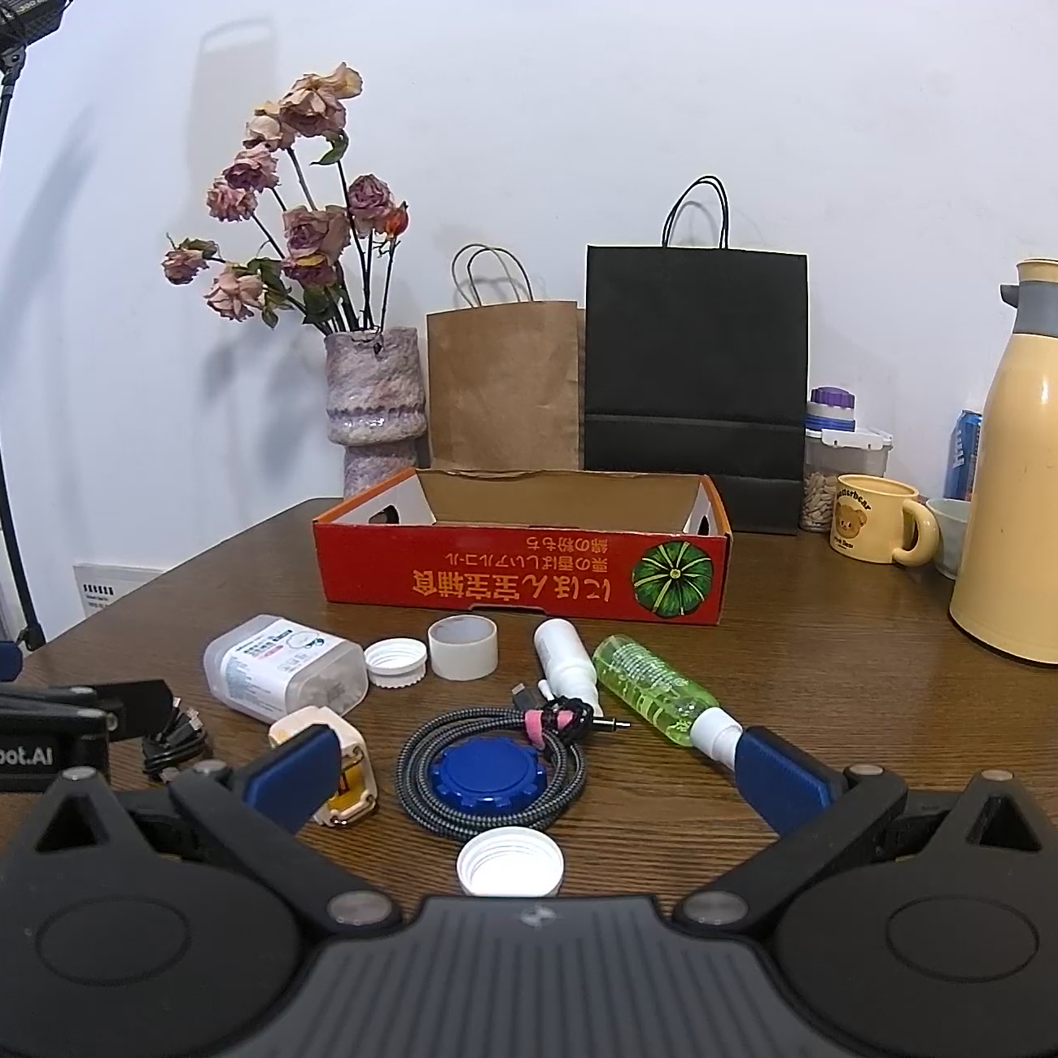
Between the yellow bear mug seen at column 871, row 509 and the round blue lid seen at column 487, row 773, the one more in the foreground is the round blue lid.
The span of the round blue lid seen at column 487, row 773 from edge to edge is 5.4 cm.
